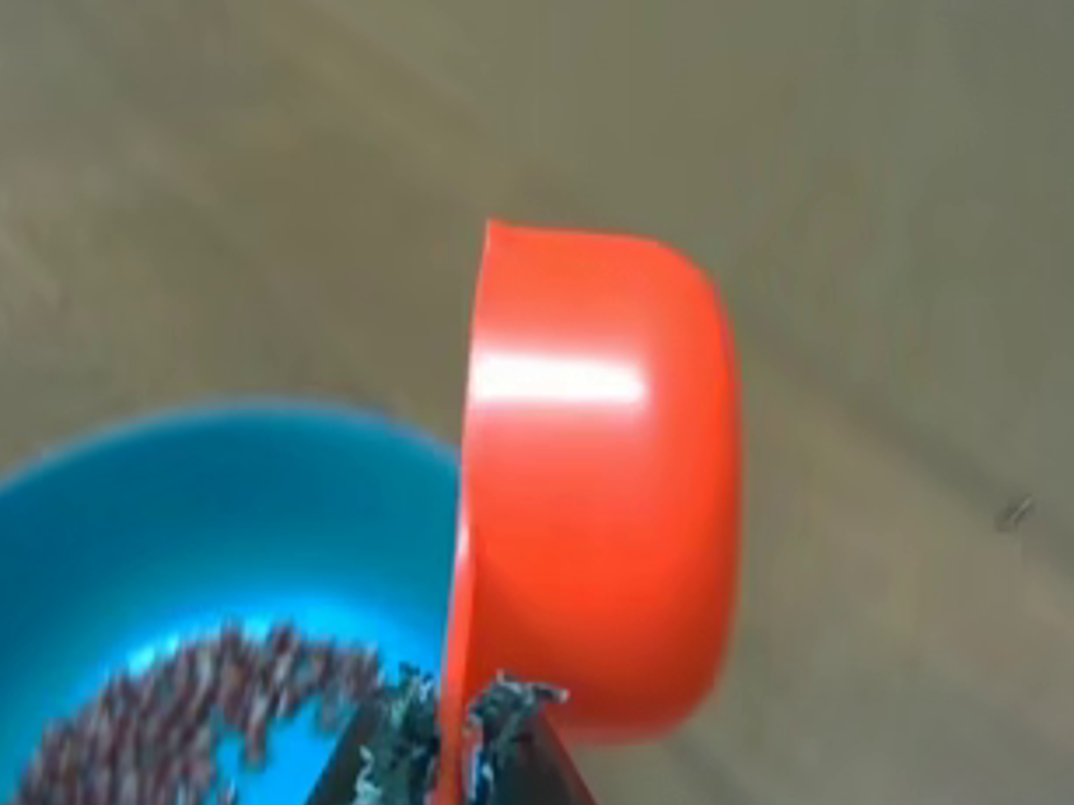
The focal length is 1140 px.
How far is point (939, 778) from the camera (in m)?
0.335
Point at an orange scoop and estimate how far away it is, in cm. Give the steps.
Pixel: (596, 586)
Endpoints: (459, 553), (735, 577)
Span in pixels = √((735 − 459)² + (577 − 553)²) = 277 px
True span ≈ 2.9 cm
Depth = focal length × true span / span in pixels = 1140 × 2.9 / 277 = 11.9 cm
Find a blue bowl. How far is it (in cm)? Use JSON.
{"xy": [260, 512], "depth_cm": 32.5}
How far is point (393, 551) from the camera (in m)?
0.317
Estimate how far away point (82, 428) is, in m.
0.471
